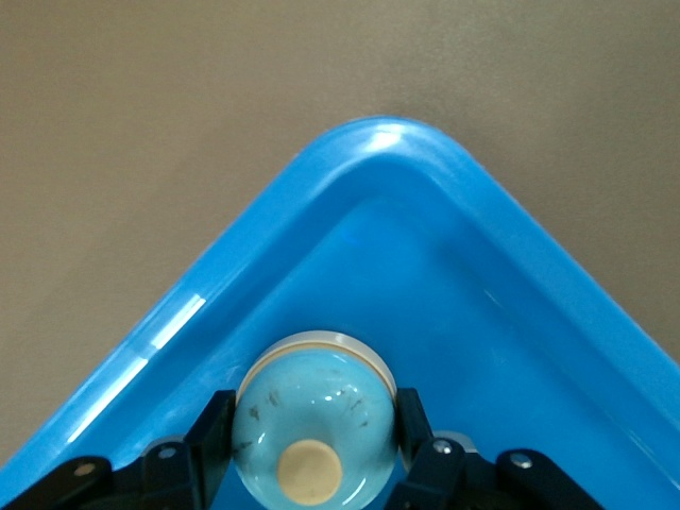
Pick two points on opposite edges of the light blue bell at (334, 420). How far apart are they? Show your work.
Real size: about 5.3 cm
Edge pixels: (234, 420), (395, 420)
Size in pixels = 395 - 234 = 161 px
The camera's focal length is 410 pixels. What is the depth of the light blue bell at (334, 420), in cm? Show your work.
Depth = focal length * real size / size in pixels = 410 * 5.3 / 161 = 13.5 cm
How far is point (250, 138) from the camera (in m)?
0.165
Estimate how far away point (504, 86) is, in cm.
15.8
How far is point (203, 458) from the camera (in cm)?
11.8
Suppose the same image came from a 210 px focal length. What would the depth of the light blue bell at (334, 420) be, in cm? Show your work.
Depth = focal length * real size / size in pixels = 210 * 5.3 / 161 = 6.9 cm
